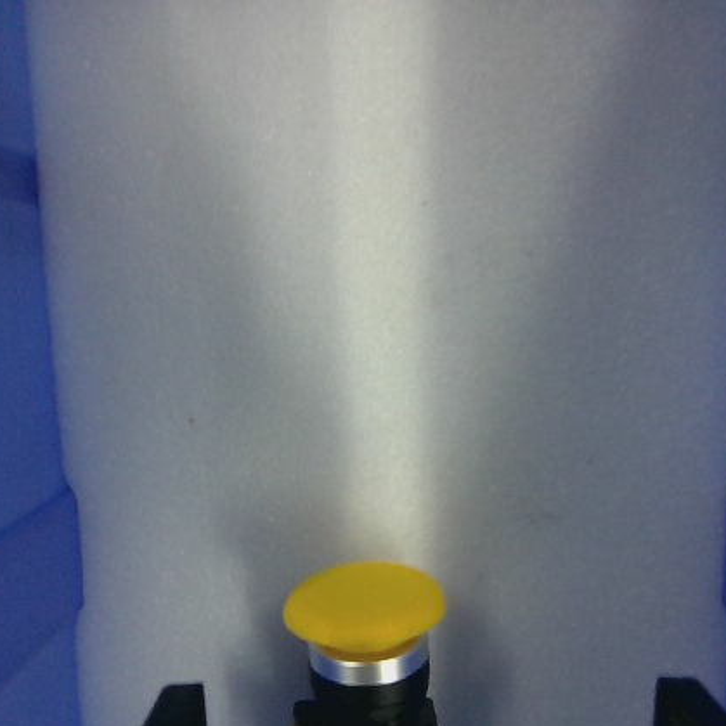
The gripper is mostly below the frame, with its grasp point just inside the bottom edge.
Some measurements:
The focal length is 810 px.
I want to touch the yellow button. How should I move, in my own frame? (in centimeters) Round it. Number only. Use signs: + is left and down and forward. (1, -1, 4)
